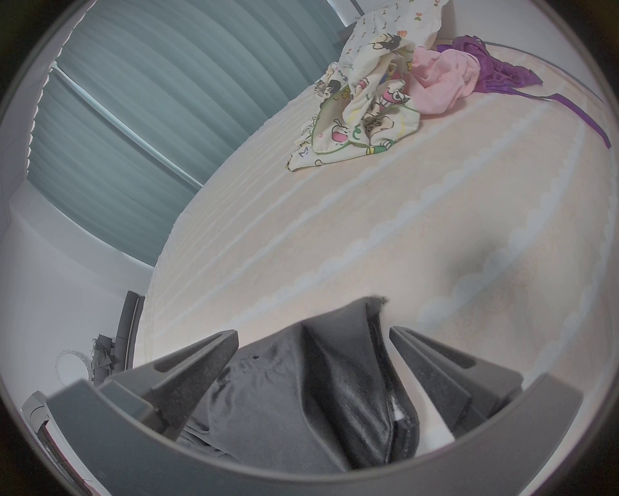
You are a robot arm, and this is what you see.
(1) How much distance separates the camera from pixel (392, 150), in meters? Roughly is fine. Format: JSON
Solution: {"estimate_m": 0.17}
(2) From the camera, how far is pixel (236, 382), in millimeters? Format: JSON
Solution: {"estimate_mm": 132}
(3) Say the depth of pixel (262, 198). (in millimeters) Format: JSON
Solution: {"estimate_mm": 306}
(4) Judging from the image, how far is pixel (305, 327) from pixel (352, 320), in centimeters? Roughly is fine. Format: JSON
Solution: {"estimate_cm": 4}
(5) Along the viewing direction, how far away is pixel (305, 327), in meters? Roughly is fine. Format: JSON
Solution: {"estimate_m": 0.13}
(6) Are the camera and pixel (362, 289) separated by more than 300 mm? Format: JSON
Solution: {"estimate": false}
